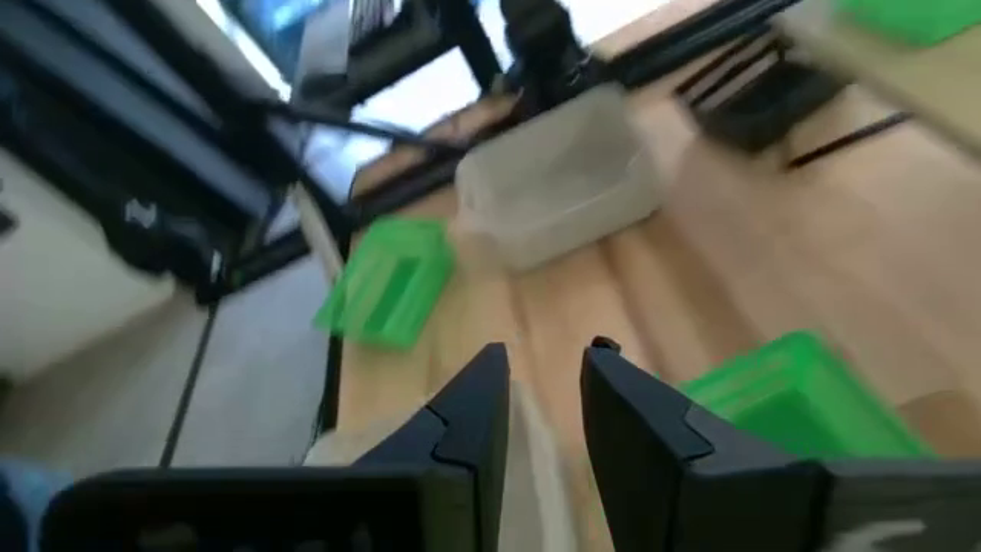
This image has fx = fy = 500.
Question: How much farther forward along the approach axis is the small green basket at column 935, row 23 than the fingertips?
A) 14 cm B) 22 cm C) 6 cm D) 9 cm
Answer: B

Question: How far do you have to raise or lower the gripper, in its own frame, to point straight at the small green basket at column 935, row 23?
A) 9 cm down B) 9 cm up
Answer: B

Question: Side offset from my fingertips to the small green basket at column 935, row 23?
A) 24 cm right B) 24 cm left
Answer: A

